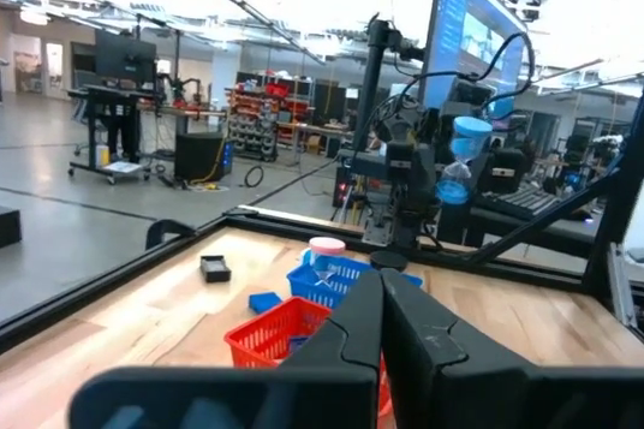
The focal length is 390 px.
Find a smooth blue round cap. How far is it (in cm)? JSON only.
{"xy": [452, 190], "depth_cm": 48.6}
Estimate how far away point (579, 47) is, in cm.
407.8
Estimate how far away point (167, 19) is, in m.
4.698
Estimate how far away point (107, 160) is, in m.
4.152
